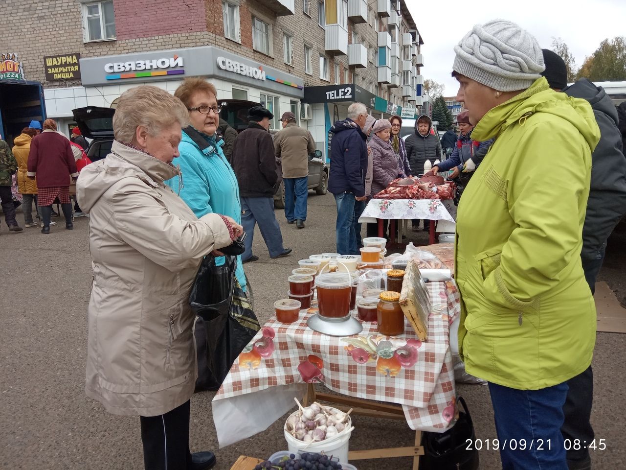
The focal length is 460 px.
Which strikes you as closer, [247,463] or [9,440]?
[247,463]

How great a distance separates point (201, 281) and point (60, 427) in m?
1.84

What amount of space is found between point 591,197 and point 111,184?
2.27 m

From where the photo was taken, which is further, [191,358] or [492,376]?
[191,358]

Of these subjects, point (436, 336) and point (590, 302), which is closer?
point (590, 302)

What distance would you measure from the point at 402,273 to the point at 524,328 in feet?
2.87

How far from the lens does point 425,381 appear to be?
6.40 feet

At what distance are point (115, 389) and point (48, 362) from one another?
2.48 meters

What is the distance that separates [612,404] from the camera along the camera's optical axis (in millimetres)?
3098

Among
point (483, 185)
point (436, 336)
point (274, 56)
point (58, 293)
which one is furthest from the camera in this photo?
point (274, 56)

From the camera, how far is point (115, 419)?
10.3 feet

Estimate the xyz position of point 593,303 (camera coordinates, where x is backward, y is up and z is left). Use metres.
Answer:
(-1.79, -0.27, -1.11)

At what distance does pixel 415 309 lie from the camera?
77.2 inches

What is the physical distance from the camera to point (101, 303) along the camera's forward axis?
6.39ft

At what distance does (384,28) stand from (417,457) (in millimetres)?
39295

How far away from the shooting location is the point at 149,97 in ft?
6.43

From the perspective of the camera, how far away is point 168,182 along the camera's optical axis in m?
2.91

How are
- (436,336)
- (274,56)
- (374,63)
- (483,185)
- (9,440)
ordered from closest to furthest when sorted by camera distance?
(483,185) → (436,336) → (9,440) → (274,56) → (374,63)

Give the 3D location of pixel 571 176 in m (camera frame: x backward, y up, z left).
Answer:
(-1.47, 0.19, -0.84)

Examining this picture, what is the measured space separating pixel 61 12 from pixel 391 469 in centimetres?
1741

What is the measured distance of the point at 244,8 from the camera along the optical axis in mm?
15625

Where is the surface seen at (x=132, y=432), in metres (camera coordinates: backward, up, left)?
(-2.98, -1.29, 1.18)

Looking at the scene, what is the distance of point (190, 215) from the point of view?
2.23m
